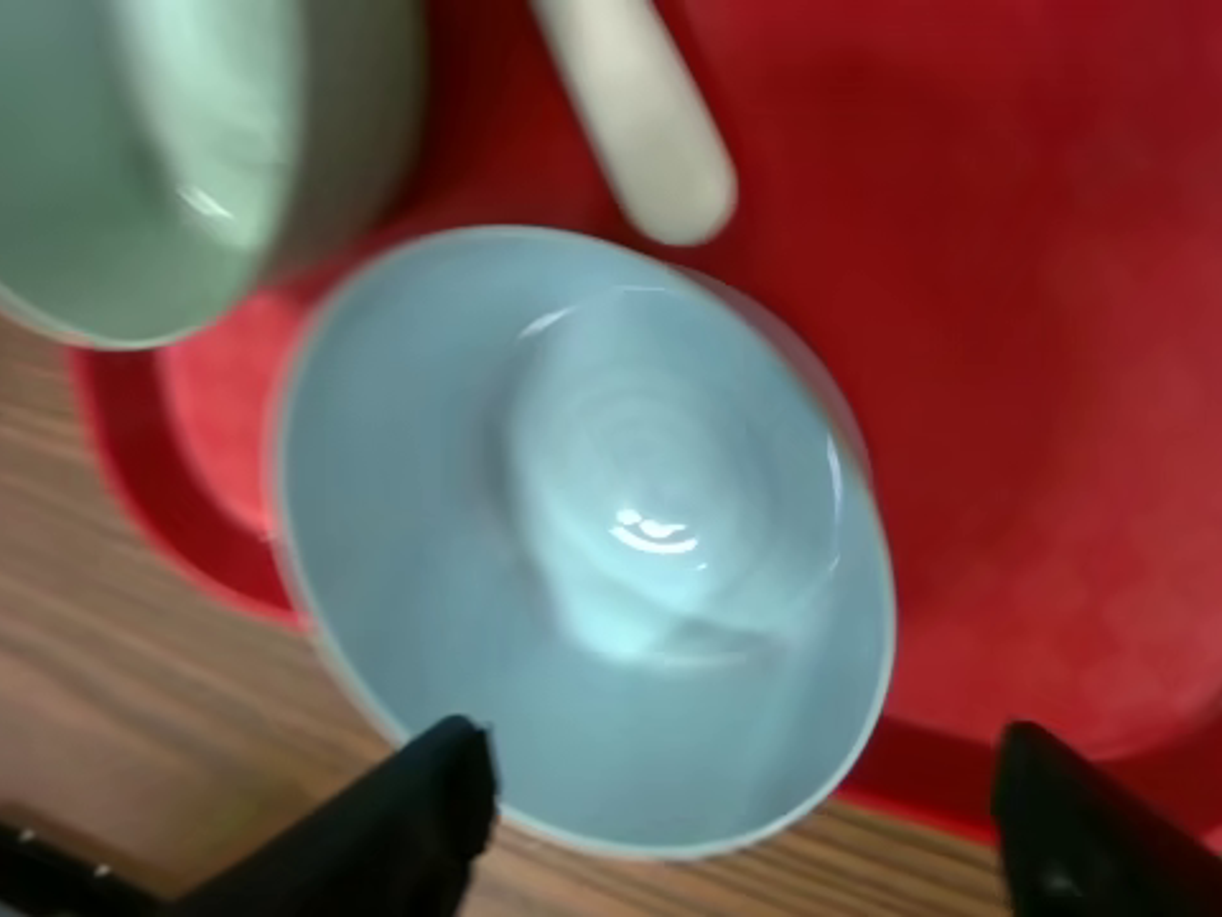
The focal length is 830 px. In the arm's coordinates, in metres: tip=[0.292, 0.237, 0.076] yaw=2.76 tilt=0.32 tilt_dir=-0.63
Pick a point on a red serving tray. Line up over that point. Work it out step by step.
Red serving tray: pixel (1144, 233)
Going straight down, the gripper lands at: (855, 511)
Error right in the picture ≈ 0.045 m
Error up in the picture ≈ 0.055 m
Picture right, in the arm's axes = (cos(yaw), sin(yaw)) = (cos(2.76), sin(2.76)) = (-0.928, 0.372)
Picture up, in the arm's axes = (-sin(yaw), cos(yaw)) = (-0.372, -0.928)
Move = error right × picture right + error up × picture up = 0.045 × (-0.928, 0.372) + 0.055 × (-0.372, -0.928) = (-0.062, -0.034) m
Target = tip + move = (0.292, 0.237) + (-0.062, -0.034) = (0.230, 0.203) m
Length of the move = √((-0.062)² + (-0.034)²) = 0.071 m
Already lined up (within 0.02 m)? 0.071 ≥ 0.02, so no
